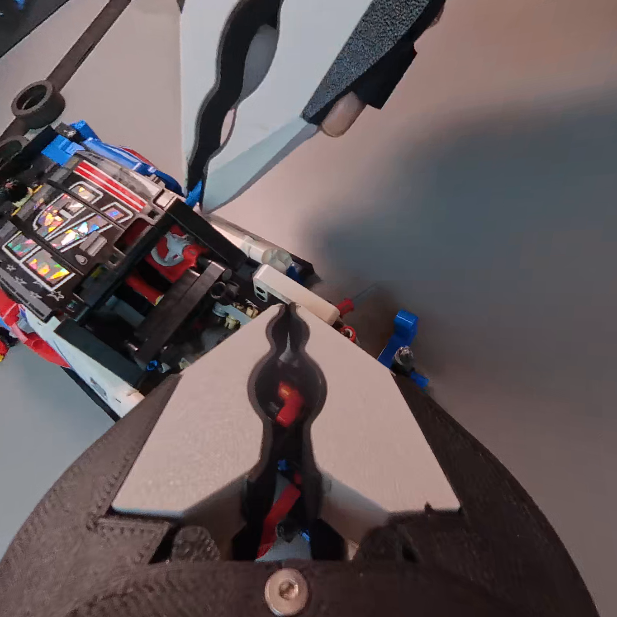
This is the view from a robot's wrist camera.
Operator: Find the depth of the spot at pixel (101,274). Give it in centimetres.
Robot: It's 14.2 centimetres away.
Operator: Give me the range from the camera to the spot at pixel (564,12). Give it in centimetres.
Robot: 25.3 centimetres from the camera.
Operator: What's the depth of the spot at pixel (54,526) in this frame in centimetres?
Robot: 5.6 centimetres or so.
